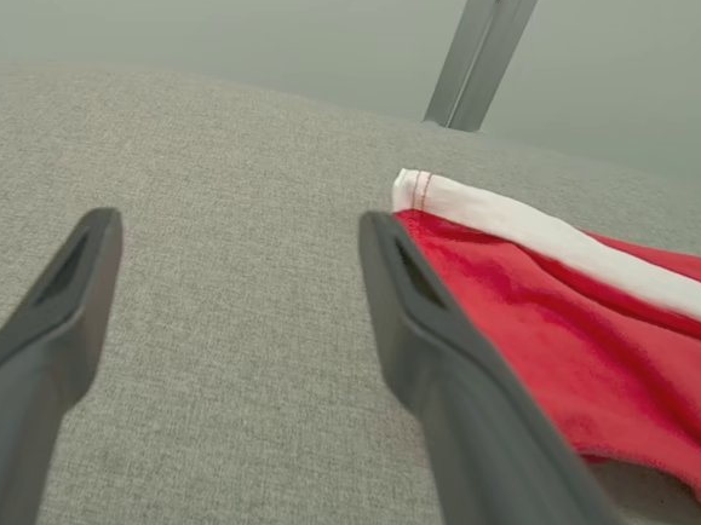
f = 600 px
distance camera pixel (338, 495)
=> 21.5 cm
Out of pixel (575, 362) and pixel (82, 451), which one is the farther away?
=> pixel (575, 362)
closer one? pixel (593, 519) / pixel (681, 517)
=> pixel (593, 519)
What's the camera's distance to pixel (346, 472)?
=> 22.2 cm
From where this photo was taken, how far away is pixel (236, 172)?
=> 34.2 cm
